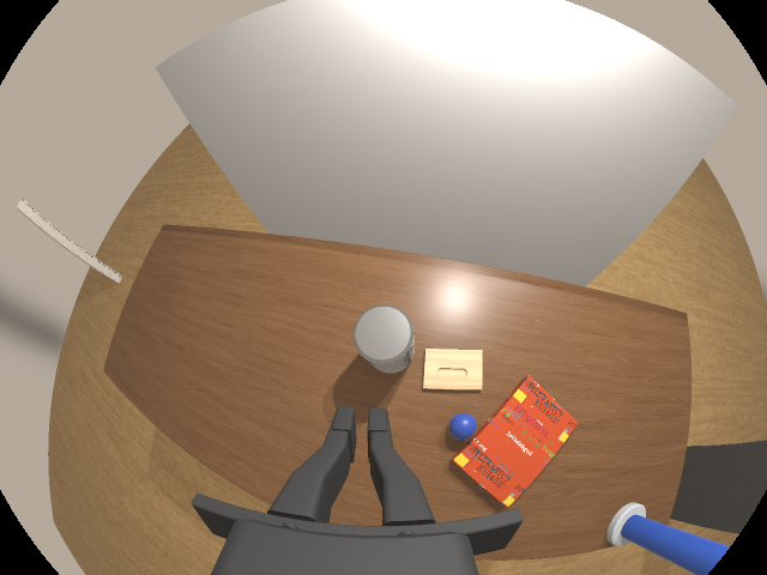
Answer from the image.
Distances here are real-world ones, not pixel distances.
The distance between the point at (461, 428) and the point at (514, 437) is 8.7 centimeters.
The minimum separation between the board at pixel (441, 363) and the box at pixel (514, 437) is 4.1 centimeters.
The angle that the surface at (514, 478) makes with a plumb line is 90 deg.
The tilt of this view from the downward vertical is 26 deg.
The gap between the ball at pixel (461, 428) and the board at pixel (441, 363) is 3.6 centimeters.
